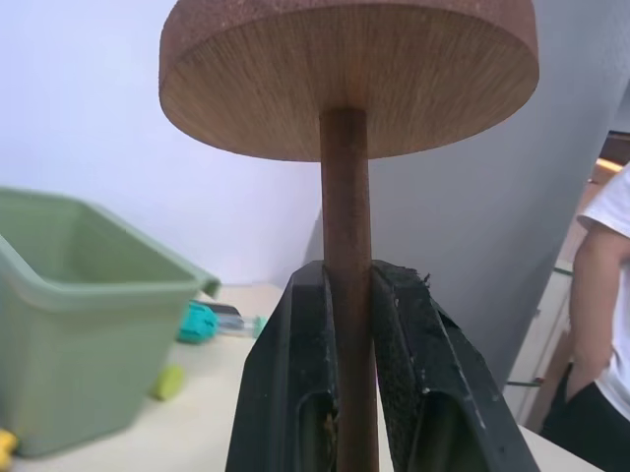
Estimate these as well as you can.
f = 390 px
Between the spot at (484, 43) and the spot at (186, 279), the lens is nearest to the spot at (484, 43).
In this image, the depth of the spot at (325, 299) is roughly 7.6cm.
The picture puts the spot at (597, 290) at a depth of 70.6cm.
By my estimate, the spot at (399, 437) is 6.6cm from the camera.
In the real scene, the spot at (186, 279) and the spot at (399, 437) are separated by 31.0cm, point to point.
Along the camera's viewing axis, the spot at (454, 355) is 6.2cm out.
